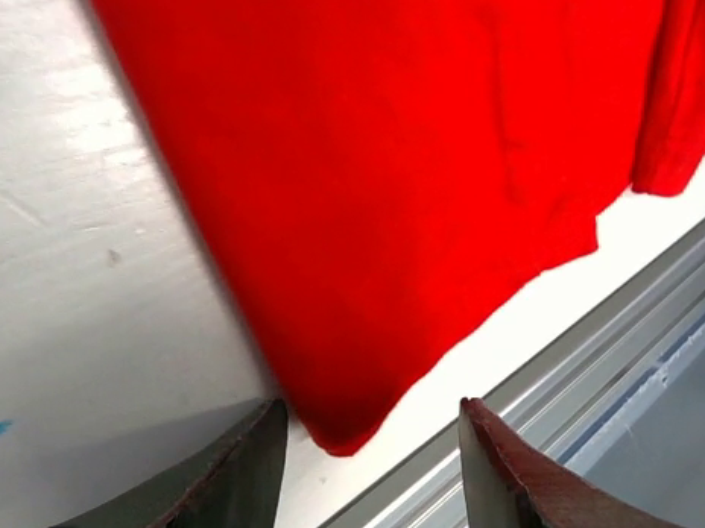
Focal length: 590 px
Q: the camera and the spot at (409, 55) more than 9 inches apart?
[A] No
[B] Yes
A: A
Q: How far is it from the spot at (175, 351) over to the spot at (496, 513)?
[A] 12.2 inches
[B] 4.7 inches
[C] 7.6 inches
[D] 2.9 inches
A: D
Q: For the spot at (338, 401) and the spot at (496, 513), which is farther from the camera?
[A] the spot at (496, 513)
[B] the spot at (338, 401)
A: B
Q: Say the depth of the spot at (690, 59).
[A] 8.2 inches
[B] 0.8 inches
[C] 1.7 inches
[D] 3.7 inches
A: A
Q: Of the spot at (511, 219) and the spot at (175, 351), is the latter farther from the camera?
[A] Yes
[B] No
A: B
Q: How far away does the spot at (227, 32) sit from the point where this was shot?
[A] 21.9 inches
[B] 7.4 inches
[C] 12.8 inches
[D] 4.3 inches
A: D
